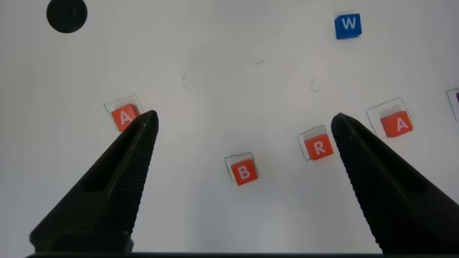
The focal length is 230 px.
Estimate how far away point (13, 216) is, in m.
0.33
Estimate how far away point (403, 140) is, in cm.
33.4
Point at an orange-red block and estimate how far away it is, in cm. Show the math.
Position in the image: (125, 114)
Edge pixels: (115, 122), (138, 111)
Apparent size = √((138 − 115)² + (122 − 111)²) = 25 px
True size ≈ 3.4 cm
Distance from the camera = focal length × true size ÷ apparent size = 230 × 3.4 ÷ 25 = 31.3 cm
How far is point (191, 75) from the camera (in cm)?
33.2
